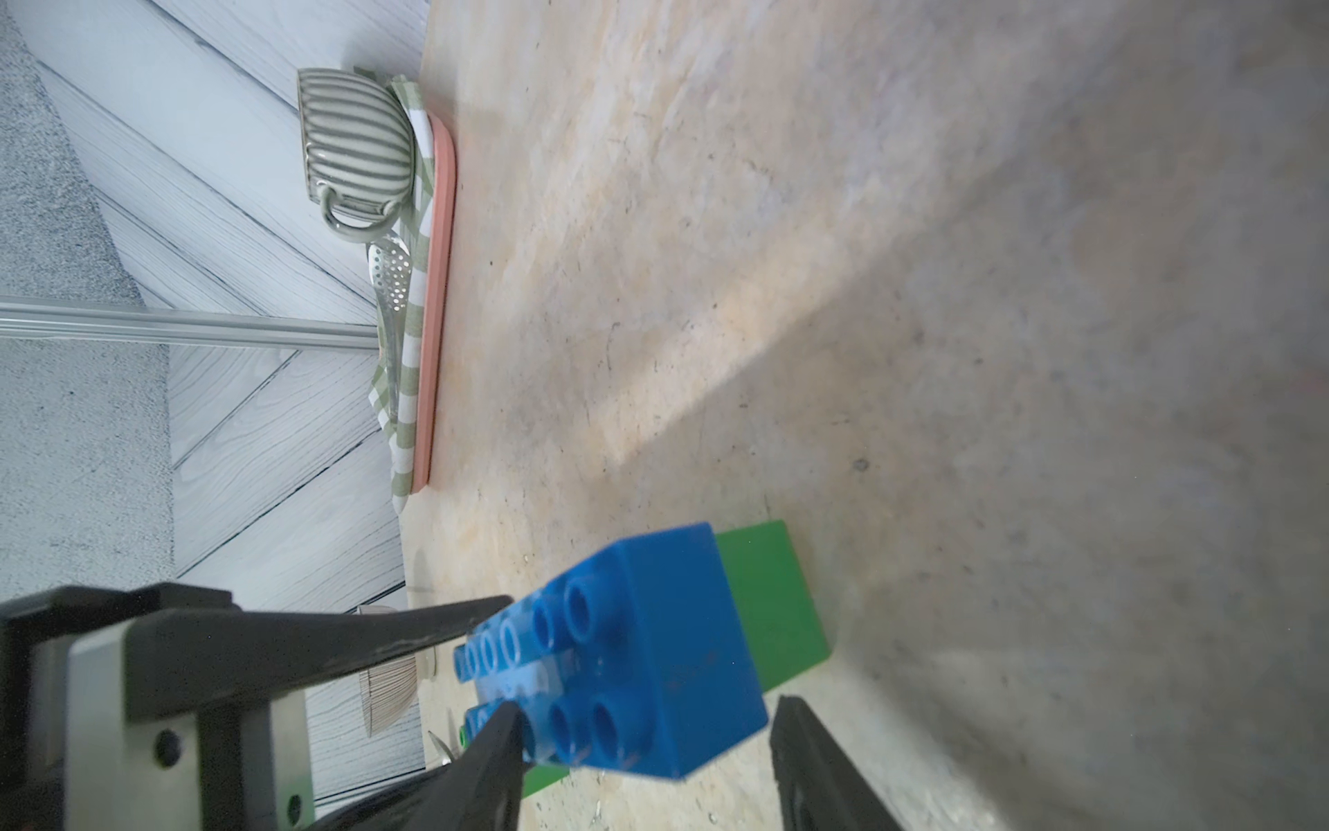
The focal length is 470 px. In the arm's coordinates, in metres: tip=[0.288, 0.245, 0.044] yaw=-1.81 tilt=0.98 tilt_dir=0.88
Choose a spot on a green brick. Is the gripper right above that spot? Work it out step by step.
Green brick: at (776, 597)
Spot straight below the gripper: (659, 707)
Offset right in the picture ≈ 0.008 m
Offset up in the picture ≈ 0.017 m
Picture right, in the arm's axes = (cos(yaw), sin(yaw)) = (cos(-1.81), sin(-1.81)) = (-0.237, -0.972)
Picture up, in the arm's axes = (-sin(yaw), cos(yaw)) = (0.972, -0.237)
Move = offset right × picture right + offset up × picture up = 0.008 × (-0.237, -0.972) + 0.017 × (0.972, -0.237) = (0.015, -0.012) m
Target = tip + move = (0.288, 0.245) + (0.015, -0.012) = (0.303, 0.233) m
Length of the move = √(0.015² + (-0.012)²) = 0.019 m
Lined up (within 0.02 m)? 0.019 < 0.02, so yes
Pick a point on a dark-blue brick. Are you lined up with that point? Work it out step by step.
Dark-blue brick: at (661, 648)
Spot straight below the gripper: (659, 707)
Offset right in the picture ≈ 0.019 m
Offset up in the picture ≈ 0.024 m
Picture right, in the arm's axes = (cos(yaw), sin(yaw)) = (cos(-1.81), sin(-1.81)) = (-0.237, -0.972)
Picture up, in the arm's axes = (-sin(yaw), cos(yaw)) = (0.972, -0.237)
Move = offset right × picture right + offset up × picture up = 0.019 × (-0.237, -0.972) + 0.024 × (0.972, -0.237) = (0.019, -0.024) m
Target = tip + move = (0.288, 0.245) + (0.019, -0.024) = (0.307, 0.221) m
Length of the move = √(0.019² + (-0.024)²) = 0.031 m
Lined up (within 0.02 m)? 0.031 ≥ 0.02, so no
